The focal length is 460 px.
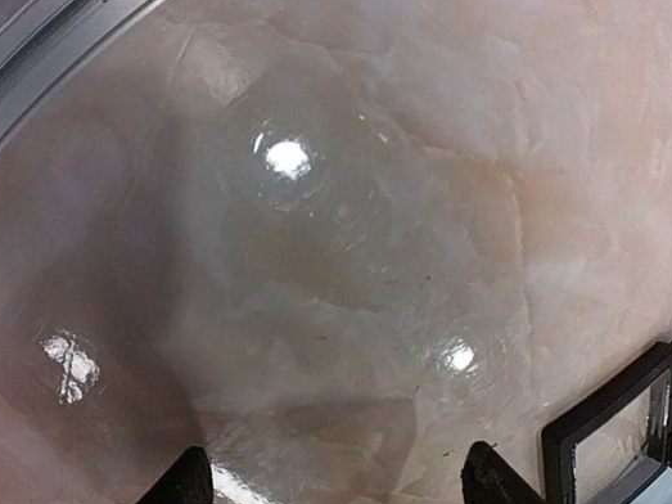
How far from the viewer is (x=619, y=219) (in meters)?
0.129

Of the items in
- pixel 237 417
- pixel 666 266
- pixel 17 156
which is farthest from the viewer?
pixel 666 266

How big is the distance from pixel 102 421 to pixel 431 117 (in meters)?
0.106

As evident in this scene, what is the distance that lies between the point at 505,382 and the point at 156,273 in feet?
0.329

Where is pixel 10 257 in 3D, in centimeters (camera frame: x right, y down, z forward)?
(-7.0, 0.2, 8.0)

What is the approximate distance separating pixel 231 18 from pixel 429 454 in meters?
0.124

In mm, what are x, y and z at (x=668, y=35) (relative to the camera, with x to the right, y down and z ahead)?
(127, -82, 127)

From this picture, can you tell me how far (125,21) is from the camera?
0.080 metres

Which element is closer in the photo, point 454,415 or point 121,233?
point 121,233

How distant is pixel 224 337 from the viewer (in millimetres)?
98

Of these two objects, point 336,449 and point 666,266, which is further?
point 666,266

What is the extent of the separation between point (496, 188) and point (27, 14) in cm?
12.8

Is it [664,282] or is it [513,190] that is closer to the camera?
[513,190]

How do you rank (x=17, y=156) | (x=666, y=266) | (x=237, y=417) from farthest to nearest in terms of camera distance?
(x=666, y=266) → (x=237, y=417) → (x=17, y=156)

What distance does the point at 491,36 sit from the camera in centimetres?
10.4

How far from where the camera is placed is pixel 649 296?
0.141 m

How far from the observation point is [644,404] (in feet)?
0.504

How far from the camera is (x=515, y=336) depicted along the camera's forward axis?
0.123 m

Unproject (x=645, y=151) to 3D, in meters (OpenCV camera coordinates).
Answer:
(0.107, -0.034, 0.129)

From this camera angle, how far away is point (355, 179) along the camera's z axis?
10.0 centimetres

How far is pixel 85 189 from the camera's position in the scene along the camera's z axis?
83mm
